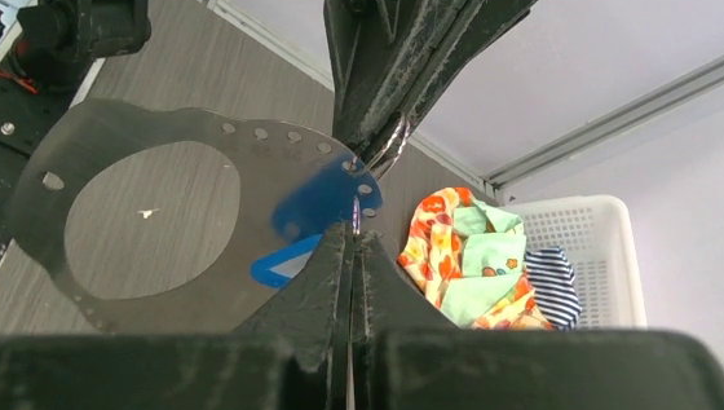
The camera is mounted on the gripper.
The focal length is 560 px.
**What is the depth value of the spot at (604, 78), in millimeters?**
888 mm.

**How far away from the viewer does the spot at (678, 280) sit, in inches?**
30.5 in.

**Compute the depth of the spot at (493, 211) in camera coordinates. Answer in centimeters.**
84.4 cm.

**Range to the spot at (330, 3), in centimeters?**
19.8 cm.

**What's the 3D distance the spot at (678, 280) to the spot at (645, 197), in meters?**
0.148 m.

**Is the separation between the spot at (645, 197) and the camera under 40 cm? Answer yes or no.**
No.

